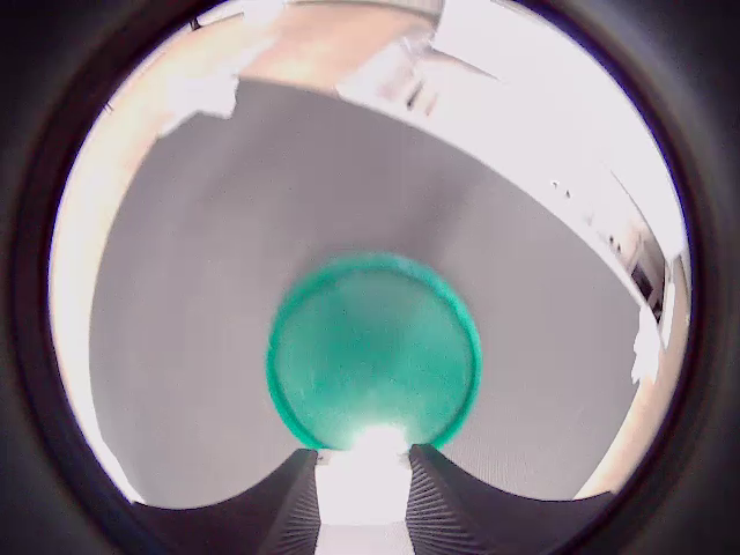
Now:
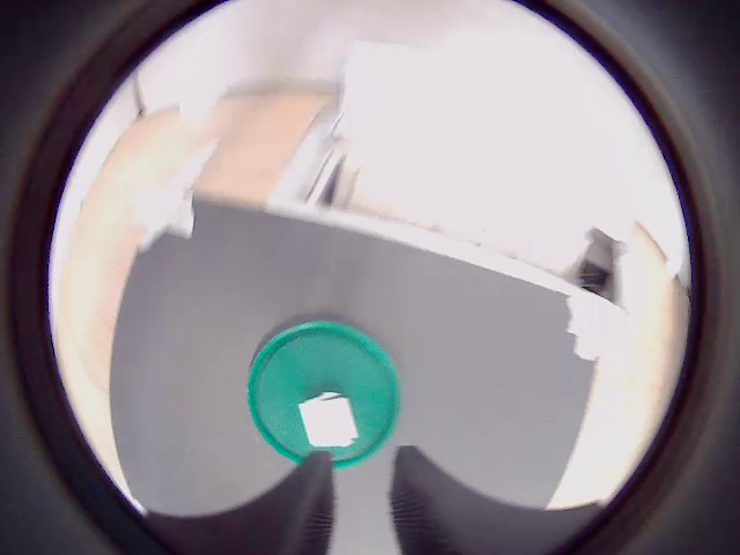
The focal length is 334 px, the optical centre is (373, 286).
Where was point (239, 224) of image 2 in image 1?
[292, 112]
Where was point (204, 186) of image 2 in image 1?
[253, 71]
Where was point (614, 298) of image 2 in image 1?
[655, 321]
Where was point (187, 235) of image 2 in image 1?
[224, 116]
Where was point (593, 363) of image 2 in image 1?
[629, 383]
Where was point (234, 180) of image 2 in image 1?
[295, 68]
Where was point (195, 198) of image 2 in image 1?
[241, 79]
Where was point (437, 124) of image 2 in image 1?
[542, 78]
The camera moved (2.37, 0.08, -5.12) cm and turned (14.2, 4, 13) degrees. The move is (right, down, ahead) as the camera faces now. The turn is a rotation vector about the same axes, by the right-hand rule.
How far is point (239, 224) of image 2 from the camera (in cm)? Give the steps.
In image 1: (292, 112)
Lens distortion: too large to triangulate
Estimated depth ≈ 20.6 cm
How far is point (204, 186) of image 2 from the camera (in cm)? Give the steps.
In image 1: (253, 71)
Lens distortion: too large to triangulate
Estimated depth ≈ 21.8 cm
